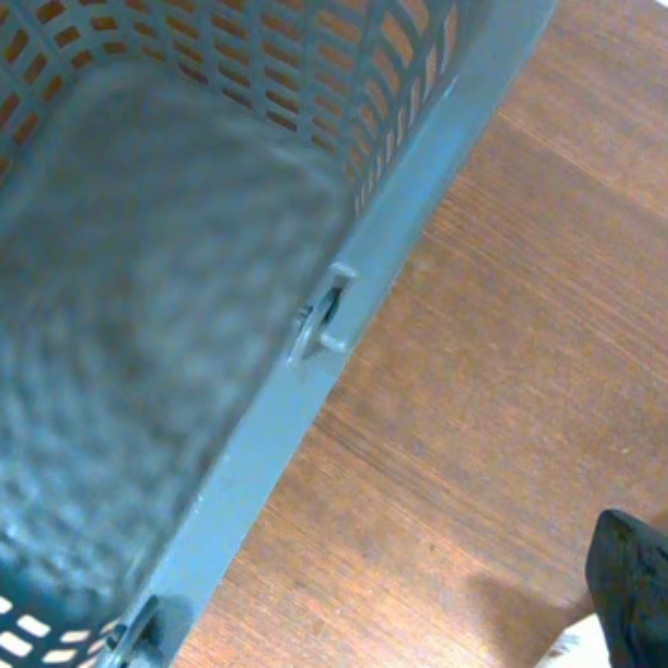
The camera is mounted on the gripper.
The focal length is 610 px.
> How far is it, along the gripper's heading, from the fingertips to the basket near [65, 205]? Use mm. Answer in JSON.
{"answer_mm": 351}
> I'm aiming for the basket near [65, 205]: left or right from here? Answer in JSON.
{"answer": "left"}
